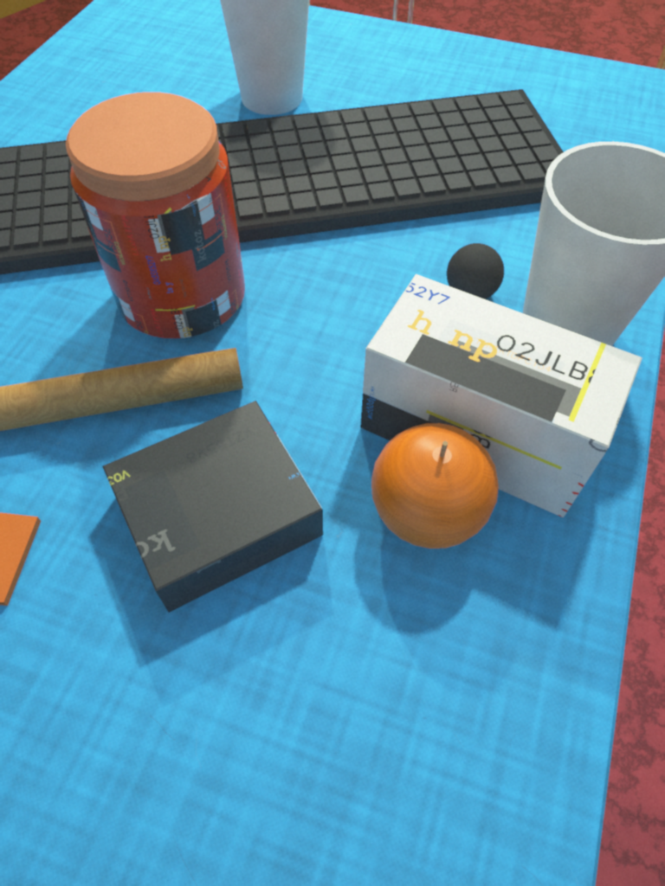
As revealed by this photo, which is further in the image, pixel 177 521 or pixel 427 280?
pixel 427 280

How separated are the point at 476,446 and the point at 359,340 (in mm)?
135

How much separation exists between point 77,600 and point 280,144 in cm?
36.5

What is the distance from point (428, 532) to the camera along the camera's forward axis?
314 millimetres

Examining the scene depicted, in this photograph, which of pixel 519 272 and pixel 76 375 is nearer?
pixel 76 375

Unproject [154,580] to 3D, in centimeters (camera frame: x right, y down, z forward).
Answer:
(-8.1, 6.3, 30.7)

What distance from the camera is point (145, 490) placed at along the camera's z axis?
33.2cm

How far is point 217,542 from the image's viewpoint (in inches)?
12.49

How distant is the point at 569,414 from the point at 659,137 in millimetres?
370

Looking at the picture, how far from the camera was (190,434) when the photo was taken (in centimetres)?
35.0

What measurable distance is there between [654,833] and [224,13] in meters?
1.189

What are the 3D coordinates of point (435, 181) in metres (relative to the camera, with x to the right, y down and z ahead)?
(0.075, -0.190, 0.488)

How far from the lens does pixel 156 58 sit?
0.610m

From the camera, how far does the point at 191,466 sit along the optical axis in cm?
34.0

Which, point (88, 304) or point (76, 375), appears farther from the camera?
point (88, 304)

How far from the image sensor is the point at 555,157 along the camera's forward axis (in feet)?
1.655

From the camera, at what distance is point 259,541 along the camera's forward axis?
0.319 m

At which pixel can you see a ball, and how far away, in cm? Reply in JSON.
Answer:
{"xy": [476, 270], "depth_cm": 41.7}
